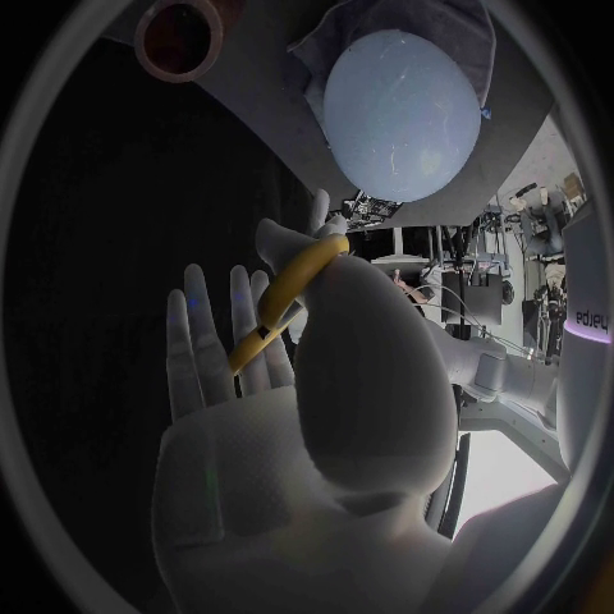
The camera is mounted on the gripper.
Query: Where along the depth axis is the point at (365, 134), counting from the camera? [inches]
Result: 4.8 inches
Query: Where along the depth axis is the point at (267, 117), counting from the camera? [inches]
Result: 9.4 inches
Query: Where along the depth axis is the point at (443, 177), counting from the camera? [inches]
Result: 4.8 inches
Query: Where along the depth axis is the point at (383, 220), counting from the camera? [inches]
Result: 23.7 inches
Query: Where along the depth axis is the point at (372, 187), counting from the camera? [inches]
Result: 6.6 inches
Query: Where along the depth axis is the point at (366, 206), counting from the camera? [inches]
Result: 20.6 inches
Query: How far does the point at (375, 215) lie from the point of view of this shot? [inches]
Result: 22.4 inches
